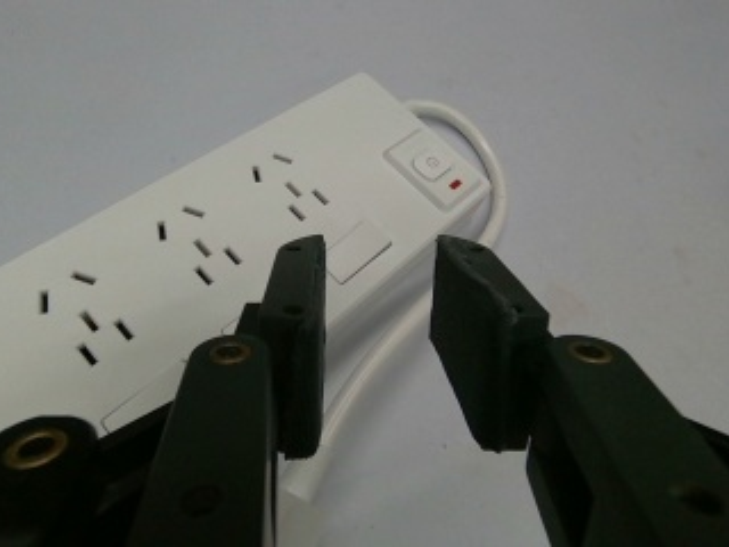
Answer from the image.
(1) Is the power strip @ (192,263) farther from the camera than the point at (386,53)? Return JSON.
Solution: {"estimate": false}
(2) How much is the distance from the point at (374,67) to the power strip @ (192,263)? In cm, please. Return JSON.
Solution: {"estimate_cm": 16.4}
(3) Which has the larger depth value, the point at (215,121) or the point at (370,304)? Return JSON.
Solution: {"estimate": "point at (215,121)"}
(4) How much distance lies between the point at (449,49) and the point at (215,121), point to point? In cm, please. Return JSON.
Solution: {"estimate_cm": 15.1}
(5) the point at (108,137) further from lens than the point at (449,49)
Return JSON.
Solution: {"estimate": false}
